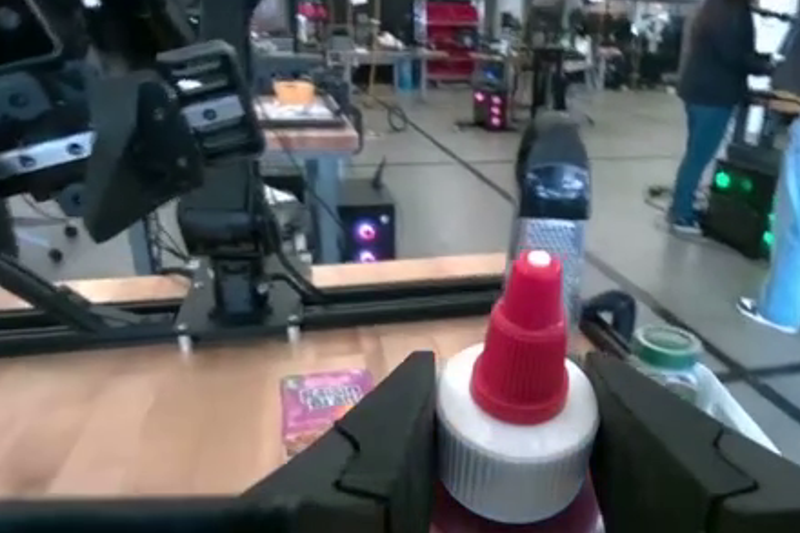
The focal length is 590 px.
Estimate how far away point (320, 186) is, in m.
1.98
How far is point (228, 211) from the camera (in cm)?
56.7
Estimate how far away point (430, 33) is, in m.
5.50
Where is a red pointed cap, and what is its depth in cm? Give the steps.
Location: (520, 370)
Endpoints: (519, 259), (519, 422)
Span in pixels = 422 - 259 = 163 px
Actual span ≈ 2.4 cm
Distance = focal length · actual span / span in pixels = 590 · 2.4 / 163 = 8.7 cm
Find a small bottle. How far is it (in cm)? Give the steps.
Location: (517, 512)
Endpoints: (438, 426), (593, 438)
Span in pixels = √((593 - 438)² + (438 - 426)²) = 155 px
Actual span ≈ 2.3 cm
Distance = focal length · actual span / span in pixels = 590 · 2.3 / 155 = 8.8 cm
